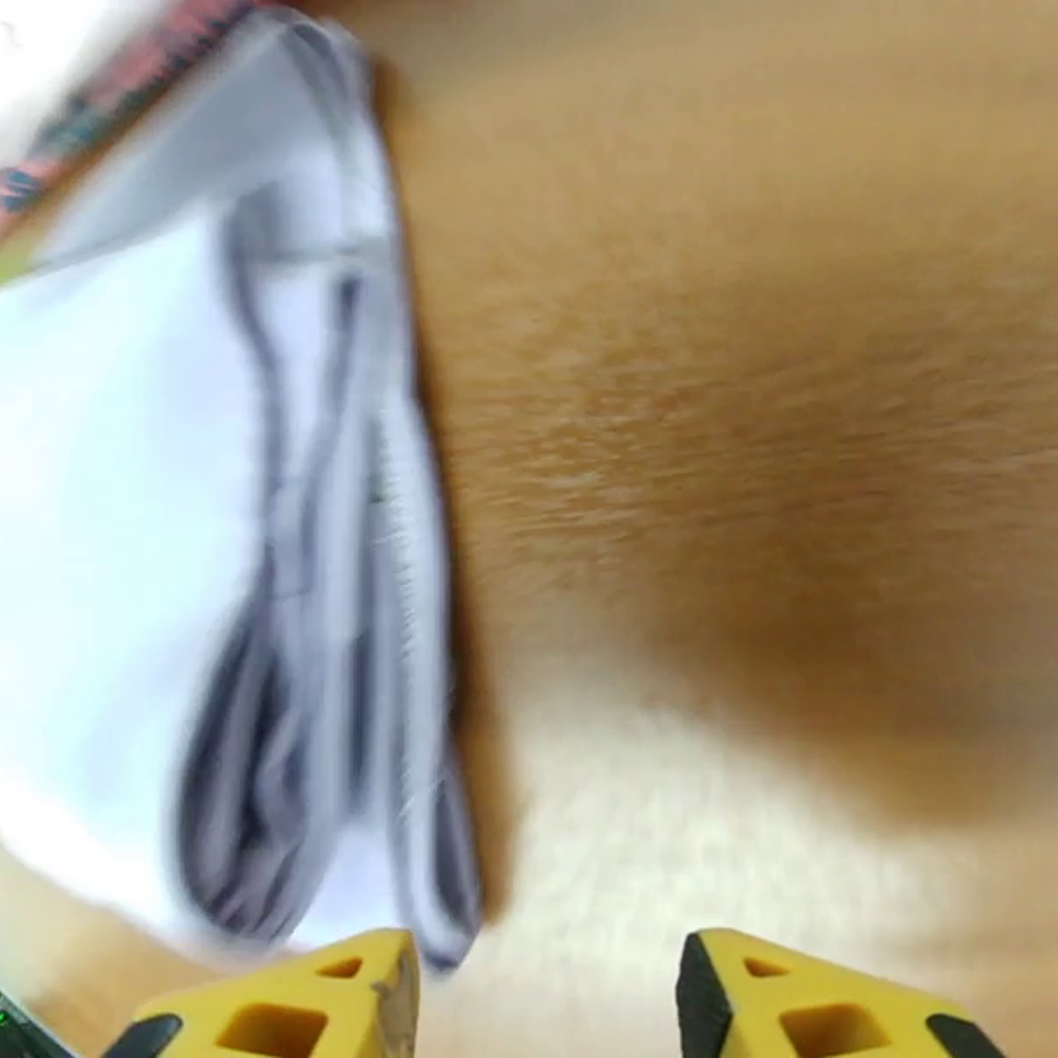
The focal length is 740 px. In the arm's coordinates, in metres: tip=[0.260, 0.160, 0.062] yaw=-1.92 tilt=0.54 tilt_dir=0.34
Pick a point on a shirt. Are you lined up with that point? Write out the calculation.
Shirt: pixel (117, 557)
Where the gripper would land: (679, 801)
Error right in the picture ≈ -0.162 m
Error up in the picture ≈ 0.048 m
Picture right, in the arm's axes = (cos(yaw), sin(yaw)) = (cos(-1.92), sin(-1.92)) = (-0.342, -0.940)
Picture up, in the arm's axes = (-sin(yaw), cos(yaw)) = (0.940, -0.342)
Move = error right × picture right + error up × picture up = -0.162 × (-0.342, -0.940) + 0.048 × (0.940, -0.342) = (0.101, 0.136) m
Goal = tip + move = (0.260, 0.160) + (0.101, 0.136) = (0.361, 0.296) m
Distance to move = √(0.101² + 0.136²) = 0.169 m
Lined up (within 0.02 m)? 0.169 ≥ 0.02, so no
